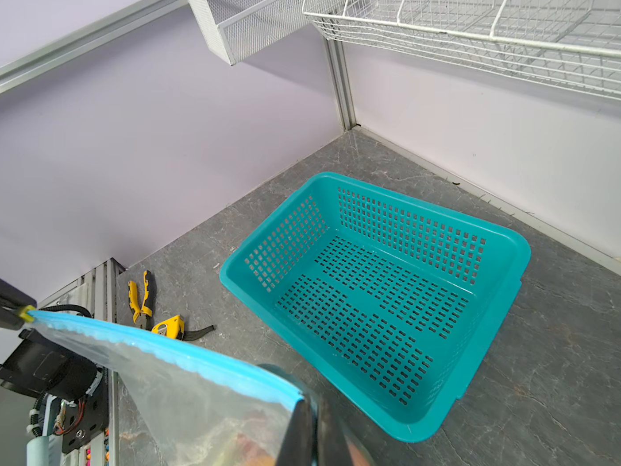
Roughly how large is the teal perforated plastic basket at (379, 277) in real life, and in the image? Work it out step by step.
Physical size ~ 36.2 cm
Edge pixels: (296, 192), (482, 360)
Size in the image = sqrt((482 - 296)**2 + (360 - 192)**2) = 251 px
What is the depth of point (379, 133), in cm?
78.4
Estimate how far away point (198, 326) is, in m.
0.544
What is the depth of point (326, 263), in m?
0.546
